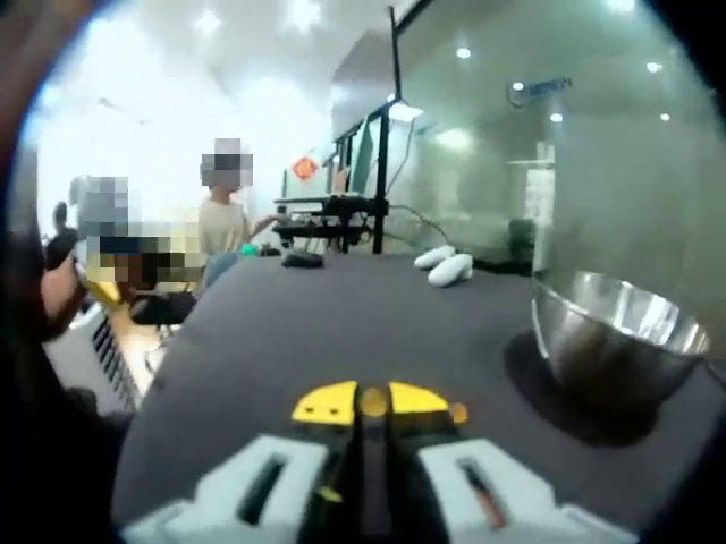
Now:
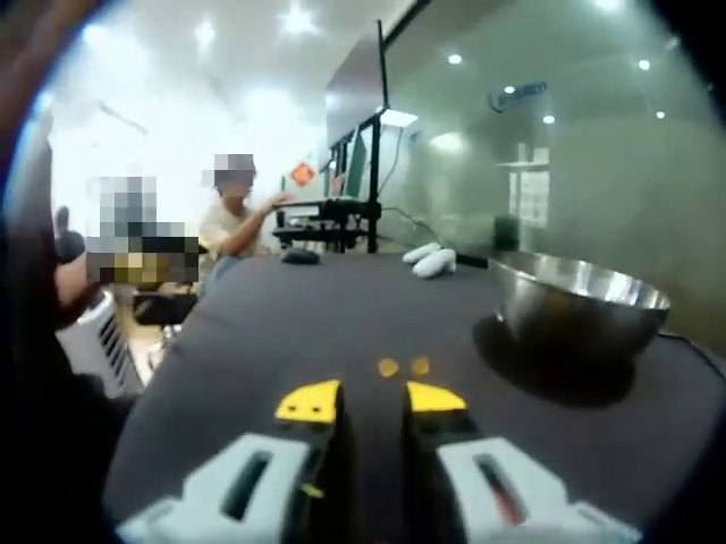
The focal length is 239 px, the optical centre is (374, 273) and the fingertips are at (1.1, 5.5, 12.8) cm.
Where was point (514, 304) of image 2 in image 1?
[560, 336]
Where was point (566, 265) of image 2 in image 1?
[605, 286]
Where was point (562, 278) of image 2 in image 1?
[601, 302]
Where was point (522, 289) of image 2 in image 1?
[571, 322]
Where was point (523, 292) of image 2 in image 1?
[571, 326]
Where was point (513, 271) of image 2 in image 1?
[563, 301]
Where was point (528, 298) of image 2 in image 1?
[576, 332]
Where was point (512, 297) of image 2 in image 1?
[558, 329]
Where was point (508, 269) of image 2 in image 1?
[558, 297]
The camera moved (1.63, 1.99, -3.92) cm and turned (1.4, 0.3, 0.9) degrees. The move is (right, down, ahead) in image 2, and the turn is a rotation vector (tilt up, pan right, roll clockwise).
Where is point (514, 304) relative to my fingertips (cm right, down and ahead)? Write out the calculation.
In image 1: (560, 336)
Lens distortion: too large to triangulate
Depth ≈ 15.6 cm
Right of the camera ≈ 10.5 cm
Down from the camera ≈ 2.3 cm
Offset = (right, down, depth) - fingertips = (10.5, 2.3, 15.6) - (1.1, 5.5, 12.8) = (9.4, -3.2, 2.8) cm
Between the fingers? no
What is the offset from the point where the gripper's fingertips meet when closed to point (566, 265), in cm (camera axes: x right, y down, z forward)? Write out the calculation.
In image 1: (605, 286)
Lens distortion: too large to triangulate
Depth ≈ 23.3 cm
Right of the camera ≈ 24.7 cm
Down from the camera ≈ -1.0 cm
Offset = (right, down, depth) - fingertips = (24.7, -1.0, 23.3) - (1.1, 5.5, 12.8) = (23.6, -6.5, 10.5) cm
Between the fingers? no
